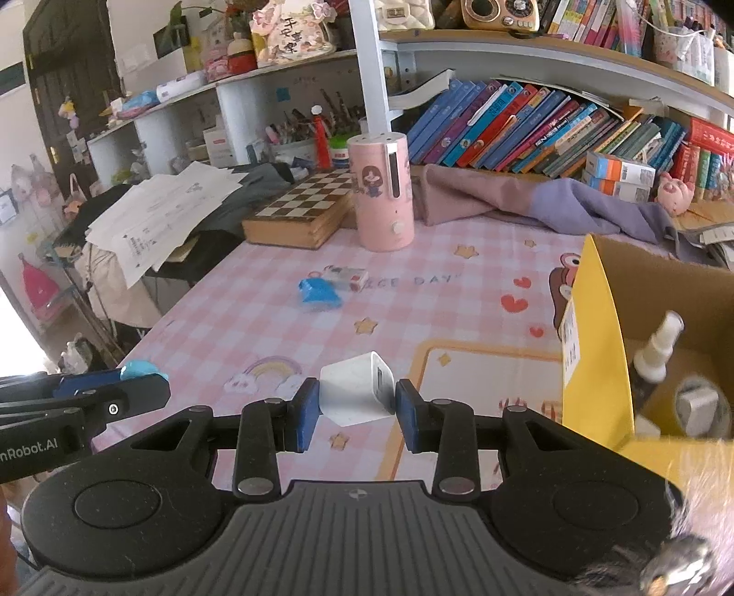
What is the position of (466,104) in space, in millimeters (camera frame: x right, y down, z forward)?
(220, -400, 574)

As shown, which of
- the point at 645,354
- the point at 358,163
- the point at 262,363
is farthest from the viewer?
the point at 358,163

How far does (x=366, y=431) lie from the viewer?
0.284 m

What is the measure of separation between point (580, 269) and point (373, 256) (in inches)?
11.60

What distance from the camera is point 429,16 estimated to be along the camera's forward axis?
43.0 cm

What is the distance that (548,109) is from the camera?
0.510 meters

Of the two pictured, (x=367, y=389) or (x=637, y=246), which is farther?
(x=637, y=246)

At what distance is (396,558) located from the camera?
1.61 inches

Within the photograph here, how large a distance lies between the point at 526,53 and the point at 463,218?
39.3cm

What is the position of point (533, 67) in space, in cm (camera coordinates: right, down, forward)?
(42.2, -56.4, 58.6)

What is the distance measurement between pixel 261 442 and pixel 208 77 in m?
0.956

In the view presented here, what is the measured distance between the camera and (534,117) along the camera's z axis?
1.750 ft

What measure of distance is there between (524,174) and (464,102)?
0.193m

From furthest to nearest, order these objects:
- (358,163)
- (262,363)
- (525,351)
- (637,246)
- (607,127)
1. (607,127)
2. (358,163)
3. (262,363)
4. (525,351)
5. (637,246)

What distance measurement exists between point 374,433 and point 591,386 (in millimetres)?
183

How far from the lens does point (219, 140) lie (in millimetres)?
839

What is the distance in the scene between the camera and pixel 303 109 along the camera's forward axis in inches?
35.07

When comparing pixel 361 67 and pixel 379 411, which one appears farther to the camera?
pixel 361 67

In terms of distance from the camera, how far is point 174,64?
0.839 metres

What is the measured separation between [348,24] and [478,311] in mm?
620

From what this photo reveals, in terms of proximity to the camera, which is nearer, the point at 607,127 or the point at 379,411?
the point at 379,411

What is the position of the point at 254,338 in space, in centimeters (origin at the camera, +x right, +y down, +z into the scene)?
(-12.0, 4.0, 39.6)

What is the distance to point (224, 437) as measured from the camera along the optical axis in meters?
0.083
